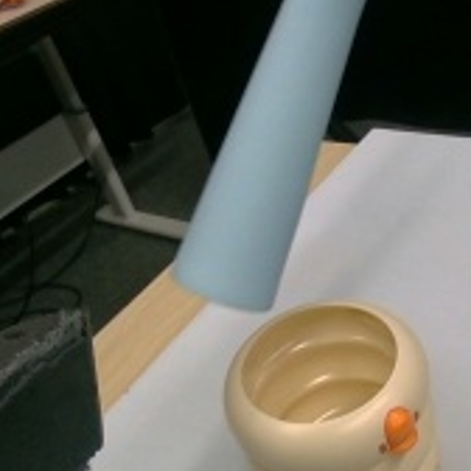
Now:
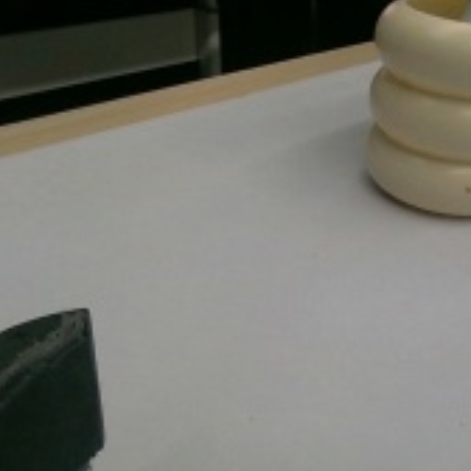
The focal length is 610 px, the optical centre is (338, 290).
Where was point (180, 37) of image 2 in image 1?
[60, 146]
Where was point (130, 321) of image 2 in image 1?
out of view
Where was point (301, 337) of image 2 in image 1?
out of view
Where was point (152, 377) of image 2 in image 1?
out of view
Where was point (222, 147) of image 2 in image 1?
out of view
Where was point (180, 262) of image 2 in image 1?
out of view
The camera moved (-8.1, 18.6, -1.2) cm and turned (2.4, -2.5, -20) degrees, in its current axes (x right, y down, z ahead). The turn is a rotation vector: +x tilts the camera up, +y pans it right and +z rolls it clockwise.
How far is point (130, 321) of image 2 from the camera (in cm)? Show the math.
Match in image 1: out of view, so can't triangulate
Depth ≈ 24.8 cm
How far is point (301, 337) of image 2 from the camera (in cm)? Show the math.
Match in image 1: out of view, so can't triangulate
Depth ≈ 24.8 cm
